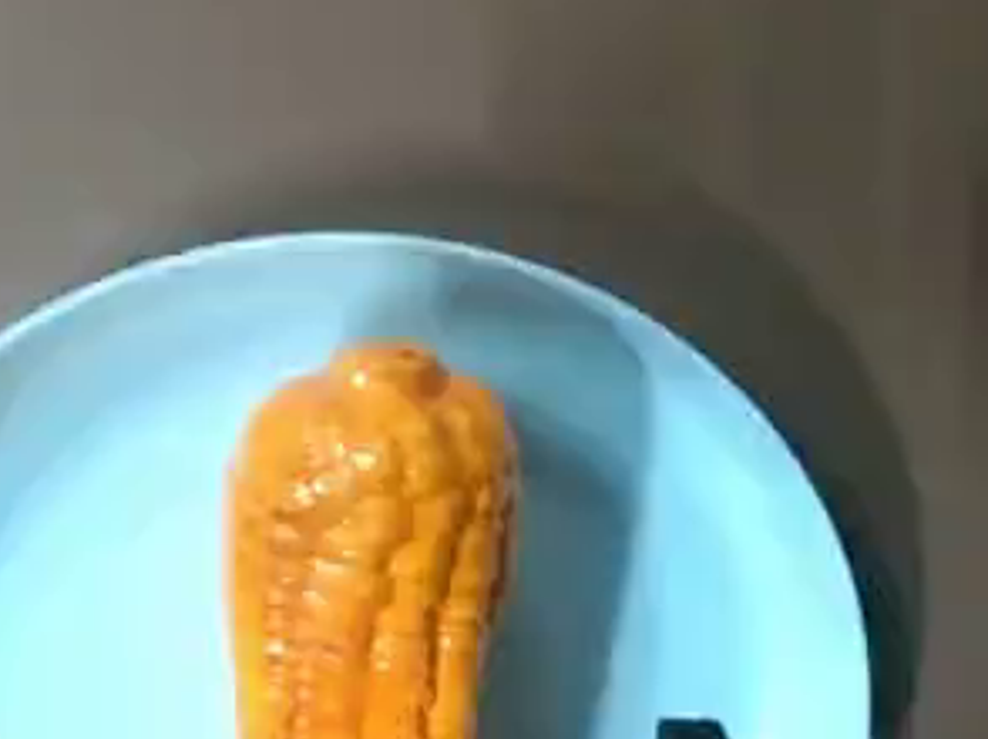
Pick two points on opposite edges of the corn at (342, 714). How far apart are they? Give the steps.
True size ≈ 3.7 cm
Endpoints: (235, 711), (474, 719)
Size in pixels = √((474 - 235)² + (719 - 711)²) = 239 px
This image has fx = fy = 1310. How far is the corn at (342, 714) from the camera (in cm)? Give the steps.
Distance from the camera = focal length × true size / size in pixels = 1310 × 3.7 / 239 = 20.3 cm
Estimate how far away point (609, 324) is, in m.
0.212
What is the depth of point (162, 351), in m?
0.215
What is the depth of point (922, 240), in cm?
22.7
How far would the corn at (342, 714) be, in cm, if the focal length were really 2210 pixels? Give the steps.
Distance from the camera = focal length × true size / size in pixels = 2210 × 3.7 / 239 = 34.2 cm
